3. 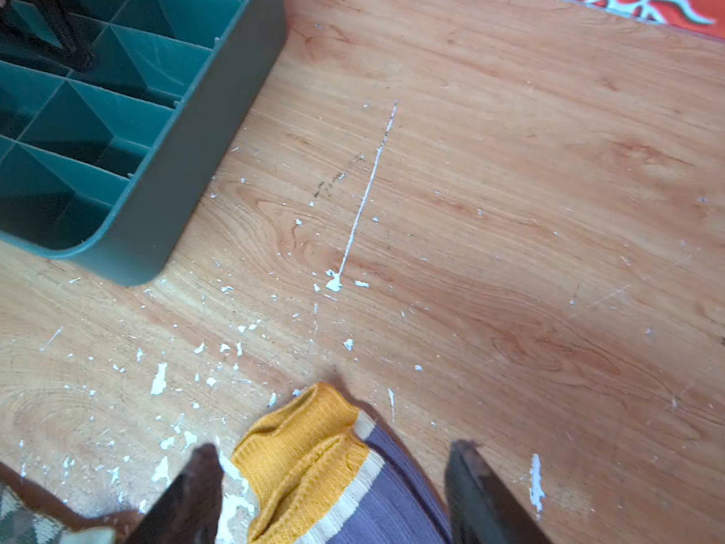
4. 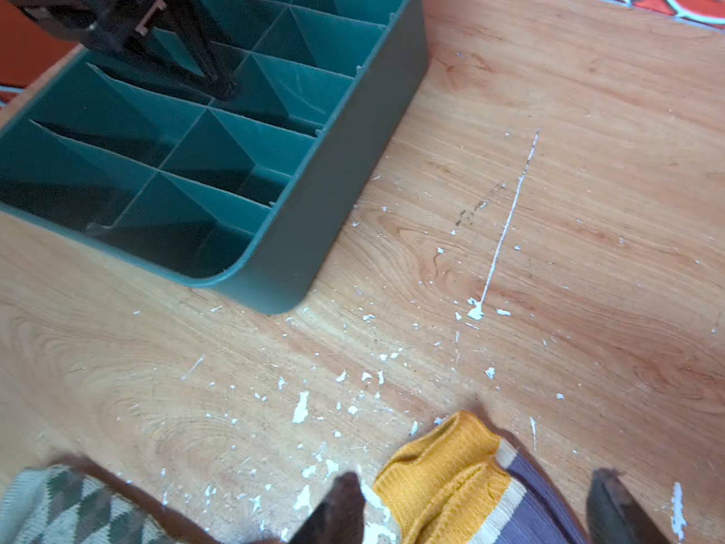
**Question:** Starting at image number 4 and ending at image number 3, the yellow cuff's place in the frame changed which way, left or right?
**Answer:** left

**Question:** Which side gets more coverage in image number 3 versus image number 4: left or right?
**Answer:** right

